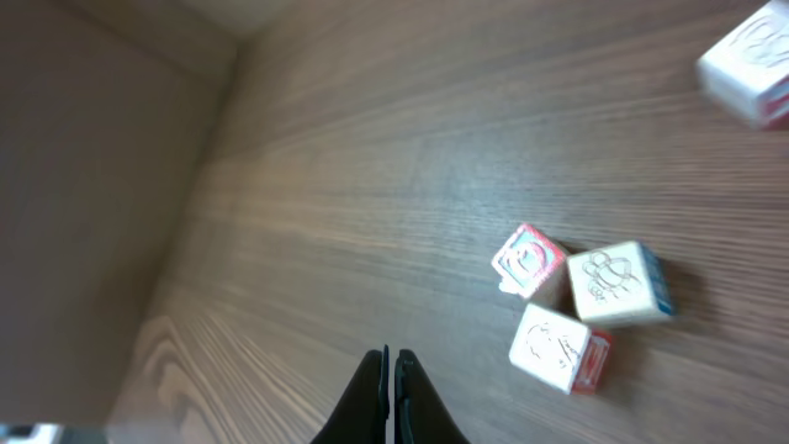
the red-faced cube located at (530,260) width across (millimeters):
37
the pale wooden cube located at (620,294) z distance from camera (millimeters):
167
the pale wooden cube located at (620,294) physical width (millimeters):
38
